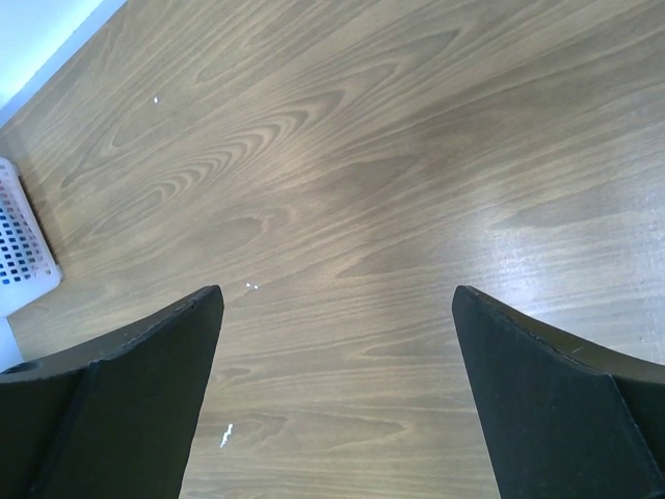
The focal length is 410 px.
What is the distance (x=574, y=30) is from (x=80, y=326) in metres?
0.68

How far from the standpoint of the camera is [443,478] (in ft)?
1.11

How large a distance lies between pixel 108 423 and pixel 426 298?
0.840 feet

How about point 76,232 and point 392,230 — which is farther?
point 76,232

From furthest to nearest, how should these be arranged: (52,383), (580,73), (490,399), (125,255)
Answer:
1. (125,255)
2. (580,73)
3. (490,399)
4. (52,383)

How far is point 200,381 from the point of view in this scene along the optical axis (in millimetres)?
119

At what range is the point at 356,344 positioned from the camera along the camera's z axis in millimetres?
349

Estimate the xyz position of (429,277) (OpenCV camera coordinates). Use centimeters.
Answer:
(6.8, 2.3, 30.0)

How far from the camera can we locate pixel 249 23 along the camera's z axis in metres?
0.33

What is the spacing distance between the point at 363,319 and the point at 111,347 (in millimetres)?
271

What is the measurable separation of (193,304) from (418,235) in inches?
8.26

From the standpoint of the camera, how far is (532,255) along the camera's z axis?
26.0 centimetres

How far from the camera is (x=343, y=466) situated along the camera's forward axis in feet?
1.28

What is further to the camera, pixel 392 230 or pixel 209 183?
pixel 209 183

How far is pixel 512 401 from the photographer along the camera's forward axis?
9.8 centimetres

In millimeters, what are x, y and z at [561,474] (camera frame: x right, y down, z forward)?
(44, 46, 78)

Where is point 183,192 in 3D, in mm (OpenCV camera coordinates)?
(-163, -55, 415)

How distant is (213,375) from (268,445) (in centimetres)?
10.1

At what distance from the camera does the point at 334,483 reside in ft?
1.32

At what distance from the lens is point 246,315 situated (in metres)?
0.41

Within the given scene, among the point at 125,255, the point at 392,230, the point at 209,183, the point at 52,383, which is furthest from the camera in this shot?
the point at 125,255

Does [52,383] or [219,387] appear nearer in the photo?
[52,383]

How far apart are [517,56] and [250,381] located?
385mm
